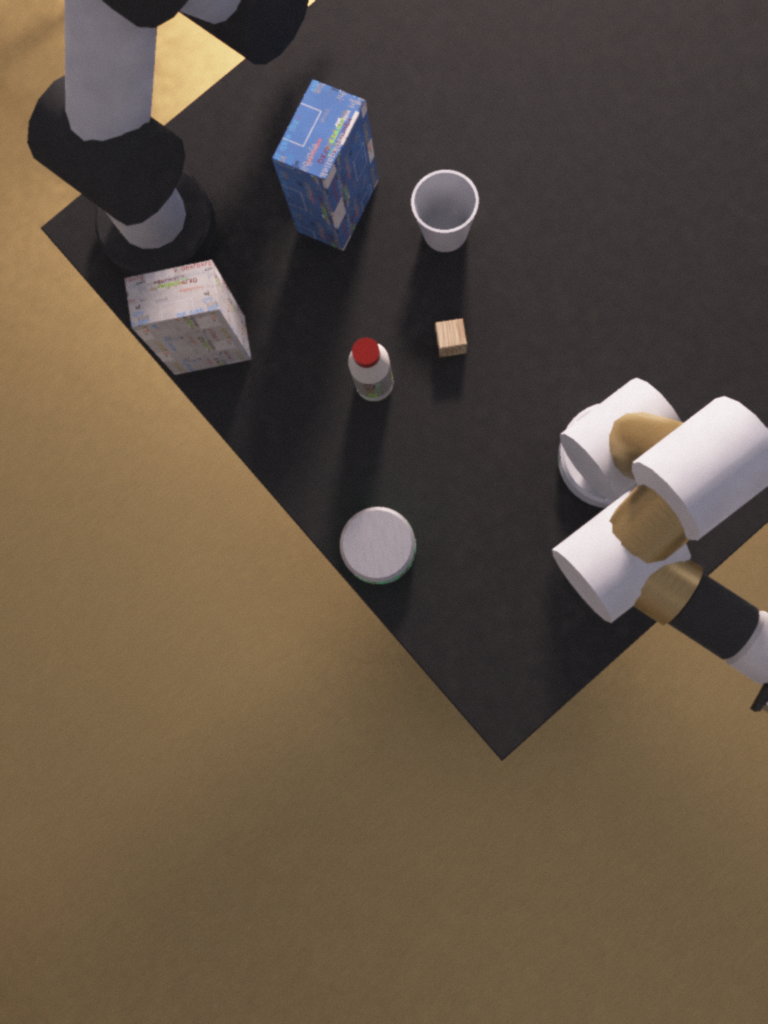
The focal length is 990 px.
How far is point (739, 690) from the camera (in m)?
1.925
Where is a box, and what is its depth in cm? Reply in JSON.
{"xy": [327, 164], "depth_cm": 103.8}
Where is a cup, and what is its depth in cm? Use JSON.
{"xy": [445, 208], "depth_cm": 119.6}
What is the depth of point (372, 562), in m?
1.106
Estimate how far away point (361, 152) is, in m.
1.110
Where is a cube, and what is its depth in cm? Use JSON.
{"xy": [451, 337], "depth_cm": 114.6}
